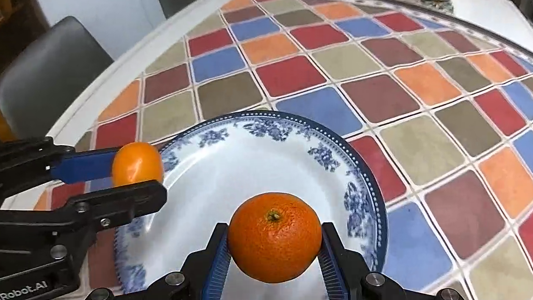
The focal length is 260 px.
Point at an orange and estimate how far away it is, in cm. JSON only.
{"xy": [273, 230], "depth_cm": 9.8}
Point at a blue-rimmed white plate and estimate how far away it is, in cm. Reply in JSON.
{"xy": [229, 159], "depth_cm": 23.1}
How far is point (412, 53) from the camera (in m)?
0.304
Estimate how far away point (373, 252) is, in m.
0.159
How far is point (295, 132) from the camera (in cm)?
23.1
